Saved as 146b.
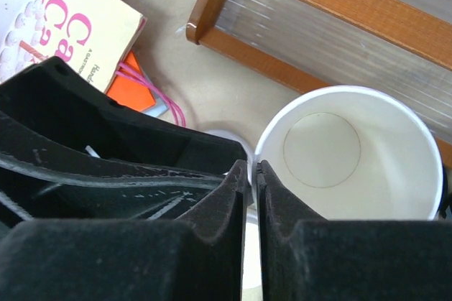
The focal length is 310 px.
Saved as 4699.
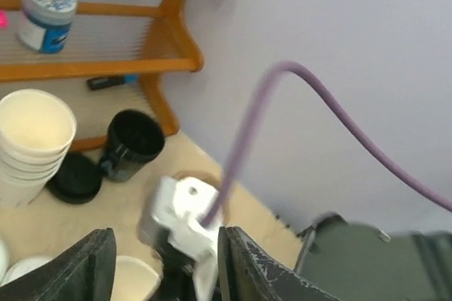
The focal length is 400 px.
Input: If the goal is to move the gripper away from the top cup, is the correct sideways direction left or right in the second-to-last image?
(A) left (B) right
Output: A
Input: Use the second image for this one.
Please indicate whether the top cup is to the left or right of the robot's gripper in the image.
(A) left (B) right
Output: A
